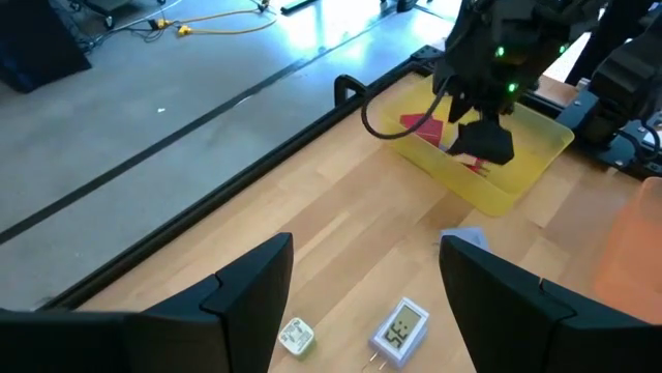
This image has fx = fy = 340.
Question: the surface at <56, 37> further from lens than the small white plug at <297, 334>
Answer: yep

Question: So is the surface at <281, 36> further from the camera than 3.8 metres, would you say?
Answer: nope

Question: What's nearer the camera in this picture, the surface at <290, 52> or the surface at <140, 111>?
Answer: the surface at <140, 111>

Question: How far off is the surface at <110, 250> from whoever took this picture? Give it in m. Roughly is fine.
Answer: 1.4 metres

